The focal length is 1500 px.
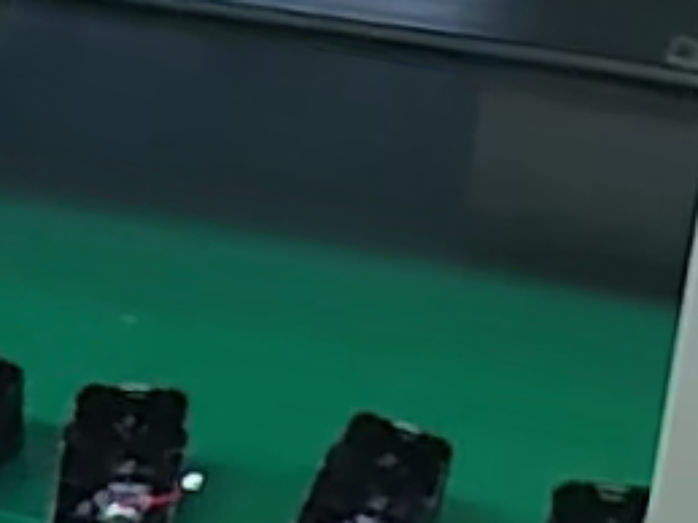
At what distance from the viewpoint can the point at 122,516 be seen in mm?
585

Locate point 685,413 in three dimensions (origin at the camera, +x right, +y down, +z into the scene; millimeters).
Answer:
(87, 39, 383)

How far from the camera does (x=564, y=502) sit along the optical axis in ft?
1.78

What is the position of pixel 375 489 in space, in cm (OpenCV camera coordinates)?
(1.0, 8.7, 57.5)

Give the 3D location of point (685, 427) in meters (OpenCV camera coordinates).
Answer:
(0.088, 0.043, 0.386)

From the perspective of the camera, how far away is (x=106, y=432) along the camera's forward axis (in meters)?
0.59

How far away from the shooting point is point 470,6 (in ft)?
3.50

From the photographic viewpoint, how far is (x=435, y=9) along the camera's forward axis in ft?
3.47

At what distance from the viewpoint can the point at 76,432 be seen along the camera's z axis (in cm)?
59.4

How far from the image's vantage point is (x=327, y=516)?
22.57 inches

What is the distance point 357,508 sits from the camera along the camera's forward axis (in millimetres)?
574

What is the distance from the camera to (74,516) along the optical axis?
58.3 centimetres
